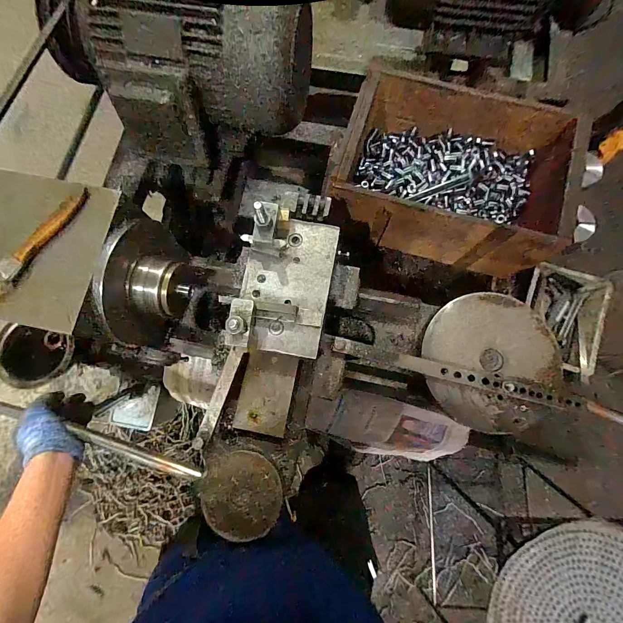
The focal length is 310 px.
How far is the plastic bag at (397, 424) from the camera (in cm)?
55.5
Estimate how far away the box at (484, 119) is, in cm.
53.5
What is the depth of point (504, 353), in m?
0.421
